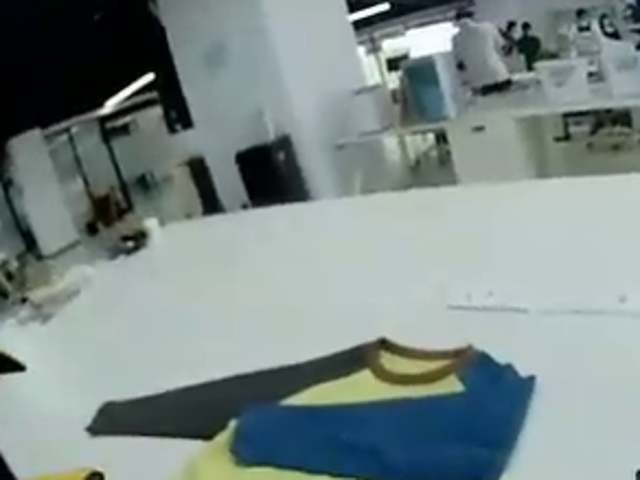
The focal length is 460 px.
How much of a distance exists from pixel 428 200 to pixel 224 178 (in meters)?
2.690

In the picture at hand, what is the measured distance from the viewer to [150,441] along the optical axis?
0.564 m

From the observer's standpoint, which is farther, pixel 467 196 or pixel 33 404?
pixel 467 196

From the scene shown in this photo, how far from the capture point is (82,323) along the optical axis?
1.148m

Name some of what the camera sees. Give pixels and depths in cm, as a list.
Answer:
- blue sleeve (389,430): 45.2 cm
- thin pale strip (549,303): 57.6 cm

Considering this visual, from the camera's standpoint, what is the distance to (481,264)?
2.473 ft

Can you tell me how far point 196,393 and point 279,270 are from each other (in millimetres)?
419

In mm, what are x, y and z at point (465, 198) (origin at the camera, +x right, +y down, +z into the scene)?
(357, -106, 1105)

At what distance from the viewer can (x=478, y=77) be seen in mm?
4055

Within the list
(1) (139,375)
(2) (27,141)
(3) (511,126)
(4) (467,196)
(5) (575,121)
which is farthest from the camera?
(2) (27,141)

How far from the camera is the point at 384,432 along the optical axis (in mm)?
451

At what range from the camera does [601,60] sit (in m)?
1.959

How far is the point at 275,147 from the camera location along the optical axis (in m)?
2.969

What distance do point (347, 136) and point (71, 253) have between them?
454.2 cm

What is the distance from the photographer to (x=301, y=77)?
3.054 meters

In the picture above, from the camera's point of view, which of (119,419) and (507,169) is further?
(507,169)

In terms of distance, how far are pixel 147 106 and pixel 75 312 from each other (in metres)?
5.424

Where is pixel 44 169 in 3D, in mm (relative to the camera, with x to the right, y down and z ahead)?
(-3876, -1035, 5669)
